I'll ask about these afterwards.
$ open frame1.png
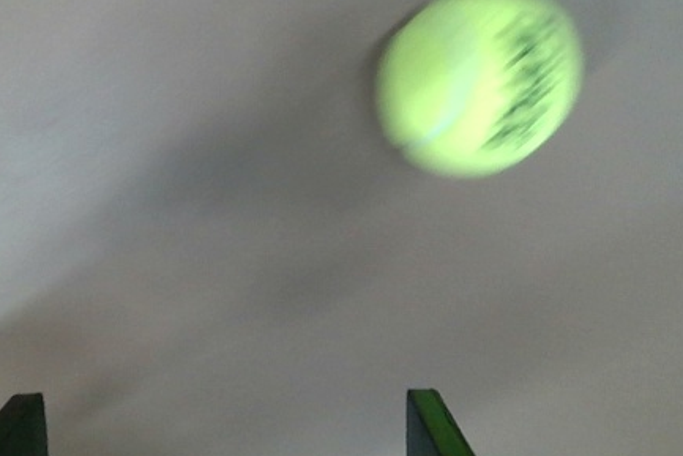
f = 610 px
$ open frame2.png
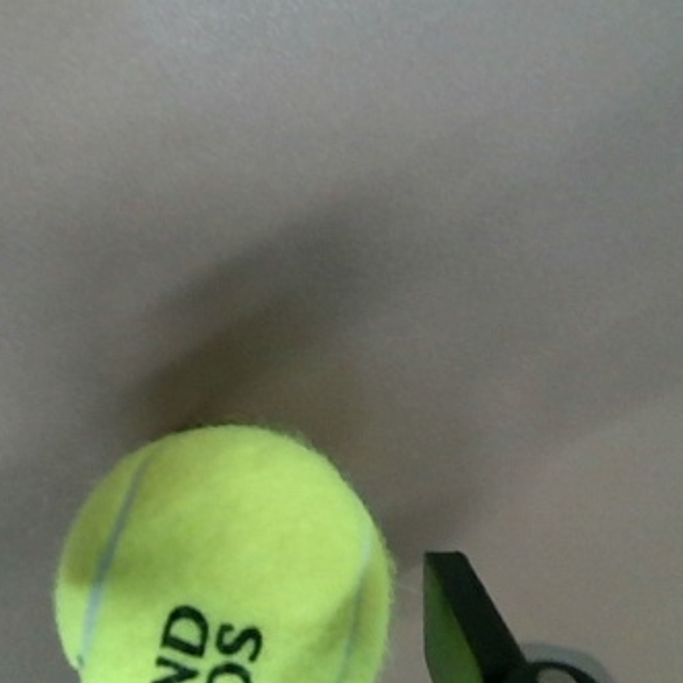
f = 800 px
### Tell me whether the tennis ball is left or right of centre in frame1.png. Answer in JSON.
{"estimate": "right"}

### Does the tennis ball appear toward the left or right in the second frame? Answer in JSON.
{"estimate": "left"}

